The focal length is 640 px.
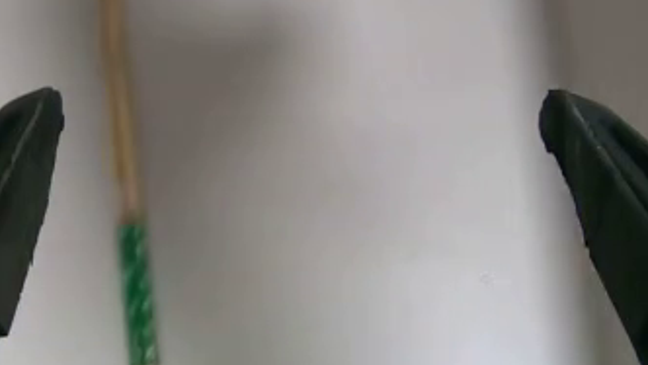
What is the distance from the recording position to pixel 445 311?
0.343m

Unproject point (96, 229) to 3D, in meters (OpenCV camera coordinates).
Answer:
(-0.120, 0.025, 0.328)

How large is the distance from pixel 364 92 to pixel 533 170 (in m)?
0.099

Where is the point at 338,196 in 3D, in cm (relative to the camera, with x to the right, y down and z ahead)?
(0.7, 0.7, 34.6)

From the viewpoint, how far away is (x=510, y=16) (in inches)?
14.25

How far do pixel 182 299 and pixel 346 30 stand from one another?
0.173 meters

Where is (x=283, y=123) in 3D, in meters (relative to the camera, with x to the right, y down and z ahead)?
(-0.023, -0.033, 0.349)

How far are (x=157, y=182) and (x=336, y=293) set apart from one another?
0.111 meters

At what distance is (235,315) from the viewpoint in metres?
0.332

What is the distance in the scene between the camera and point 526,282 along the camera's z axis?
0.350 metres

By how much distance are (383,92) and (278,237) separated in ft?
0.324

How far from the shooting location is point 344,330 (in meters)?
0.336

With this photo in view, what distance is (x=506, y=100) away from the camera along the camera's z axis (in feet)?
1.190

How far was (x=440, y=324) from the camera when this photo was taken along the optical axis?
0.341 m

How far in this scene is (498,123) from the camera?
0.361 m

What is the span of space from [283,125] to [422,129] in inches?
2.99

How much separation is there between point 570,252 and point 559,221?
0.017m

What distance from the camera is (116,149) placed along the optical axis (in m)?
0.335
